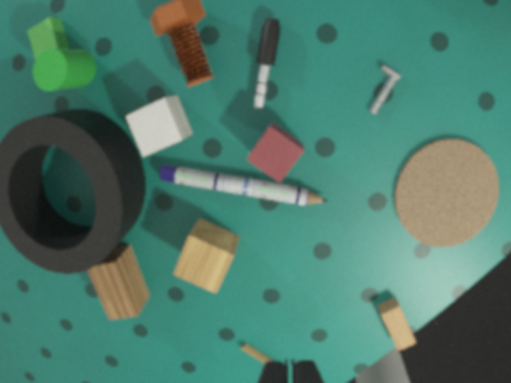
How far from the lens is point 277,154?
258 millimetres

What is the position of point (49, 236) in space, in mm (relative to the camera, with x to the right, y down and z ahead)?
(-160, 31, 283)

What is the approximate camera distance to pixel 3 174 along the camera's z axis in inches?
10.07

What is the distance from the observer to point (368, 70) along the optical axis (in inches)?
10.33

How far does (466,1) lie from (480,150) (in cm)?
11.1

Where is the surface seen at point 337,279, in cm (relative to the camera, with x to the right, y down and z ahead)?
(6.4, 6.8, 30.8)

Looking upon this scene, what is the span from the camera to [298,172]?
0.287 m

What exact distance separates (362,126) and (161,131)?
5.37 inches

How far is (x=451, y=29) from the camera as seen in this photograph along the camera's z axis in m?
0.247

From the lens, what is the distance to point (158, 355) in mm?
346

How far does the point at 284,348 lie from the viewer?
33.2 centimetres

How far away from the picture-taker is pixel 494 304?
3.664 ft

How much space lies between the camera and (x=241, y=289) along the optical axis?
1.044 ft

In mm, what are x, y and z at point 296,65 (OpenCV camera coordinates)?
(27, -86, 266)
